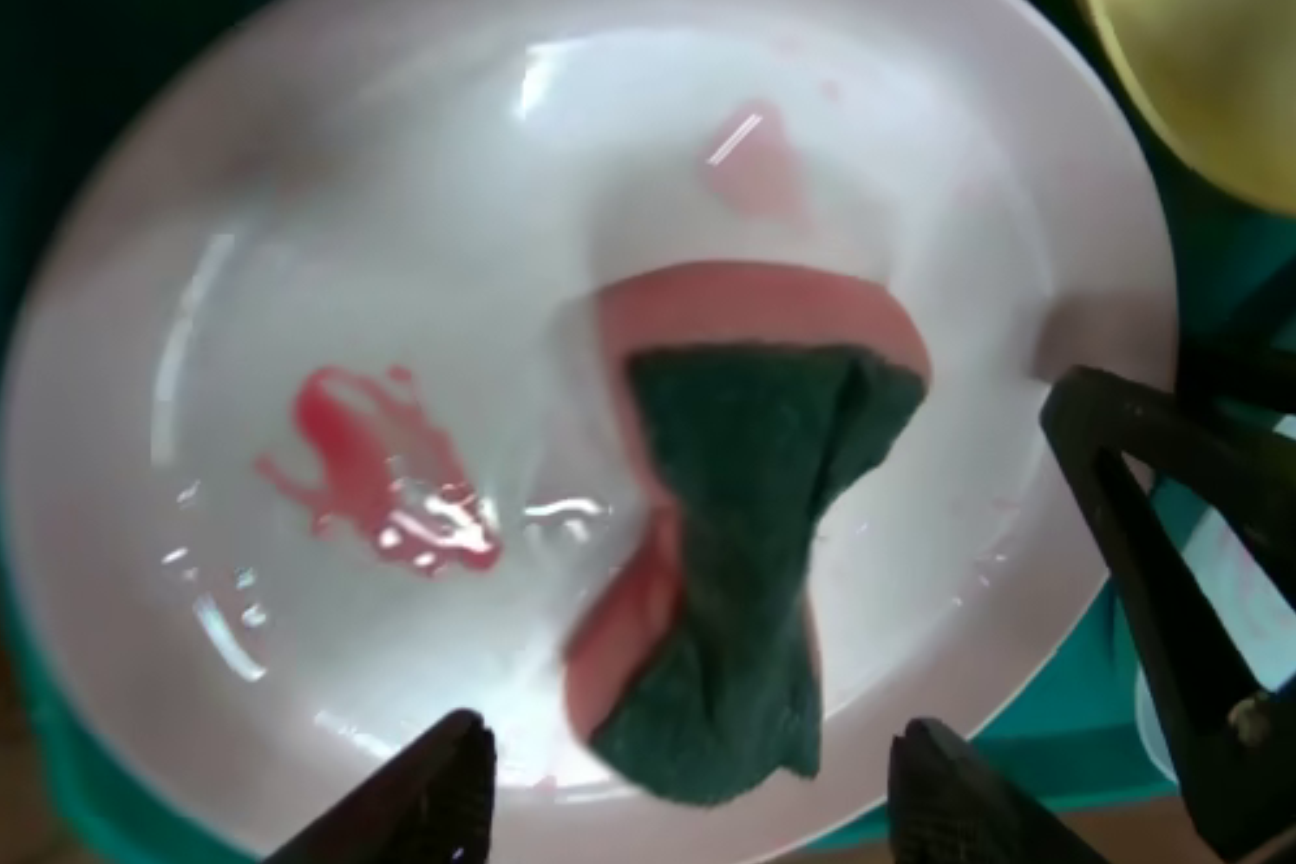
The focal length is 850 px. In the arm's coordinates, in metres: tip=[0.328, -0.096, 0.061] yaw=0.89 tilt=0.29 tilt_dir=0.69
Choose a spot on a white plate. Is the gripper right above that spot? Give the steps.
White plate: at (201, 326)
Where the gripper would land: (590, 472)
Error right in the image ≈ -0.053 m
Error up in the image ≈ 0.034 m
Image right, in the arm's axes = (cos(yaw), sin(yaw)) = (cos(0.89), sin(0.89)) = (0.629, 0.777)
Image up, in the arm's axes = (-sin(yaw), cos(yaw)) = (-0.777, 0.629)
Move = error right × image right + error up × image up = -0.053 × (0.629, 0.777) + 0.034 × (-0.777, 0.629) = (-0.060, -0.020) m
Goal = tip + move = (0.328, -0.096) + (-0.060, -0.020) = (0.268, -0.116) m
Length of the move = √((-0.060)² + (-0.020)²) = 0.063 m
Lined up (within 0.02 m)? 0.063 ≥ 0.02, so no
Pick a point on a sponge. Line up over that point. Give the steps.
Sponge: at (732, 571)
Where the gripper would land: (590, 472)
Error right in the image ≈ 0.018 m
Error up in the image ≈ -0.003 m
Image right, in the arm's axes = (cos(yaw), sin(yaw)) = (cos(0.89), sin(0.89)) = (0.629, 0.777)
Image up, in the arm's axes = (-sin(yaw), cos(yaw)) = (-0.777, 0.629)
Move = error right × image right + error up × image up = 0.018 × (0.629, 0.777) + (-0.003) × (-0.777, 0.629) = (0.014, 0.012) m
Goal = tip + move = (0.328, -0.096) + (0.014, 0.012) = (0.342, -0.084) m
Length of the move = √(0.014² + 0.012²) = 0.018 m
Lined up before moving (within 0.02 m)? 0.018 < 0.02, so yes
